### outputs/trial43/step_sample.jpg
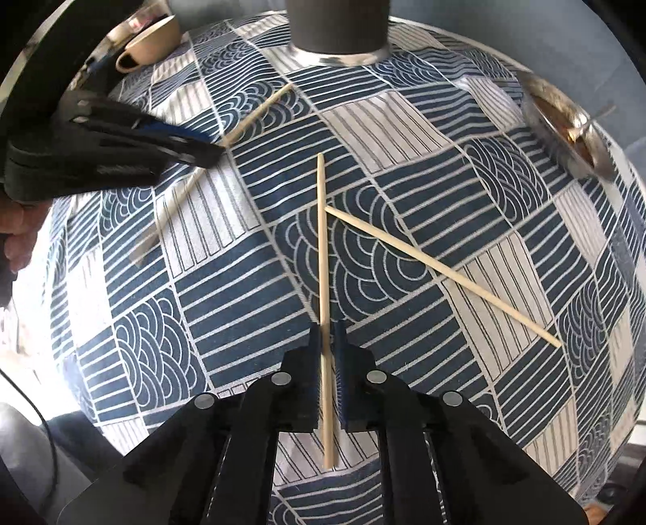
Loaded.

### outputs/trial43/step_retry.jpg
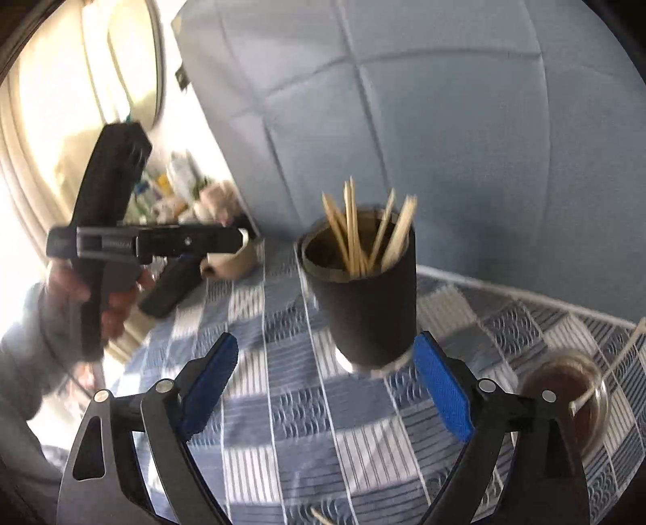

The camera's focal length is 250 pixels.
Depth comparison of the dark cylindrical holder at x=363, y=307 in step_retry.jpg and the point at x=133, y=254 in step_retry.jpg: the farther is the dark cylindrical holder at x=363, y=307 in step_retry.jpg.
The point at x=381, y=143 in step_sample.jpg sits 0.150 m from the camera.
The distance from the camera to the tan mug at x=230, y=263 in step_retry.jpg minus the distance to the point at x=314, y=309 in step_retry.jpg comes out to 0.081 m.
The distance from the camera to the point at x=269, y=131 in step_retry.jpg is 0.354 m.
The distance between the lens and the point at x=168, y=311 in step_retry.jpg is 0.473 m.
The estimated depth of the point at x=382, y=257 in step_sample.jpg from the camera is 0.132 m.
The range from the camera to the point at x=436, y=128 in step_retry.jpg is 0.209 m.
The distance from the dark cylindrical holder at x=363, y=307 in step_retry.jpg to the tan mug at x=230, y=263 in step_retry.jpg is 0.338 m.
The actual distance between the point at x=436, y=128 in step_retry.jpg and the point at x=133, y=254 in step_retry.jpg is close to 0.286 m.
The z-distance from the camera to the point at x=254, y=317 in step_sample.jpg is 0.130 m.
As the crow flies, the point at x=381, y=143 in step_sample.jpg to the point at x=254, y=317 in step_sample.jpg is 0.136 m.
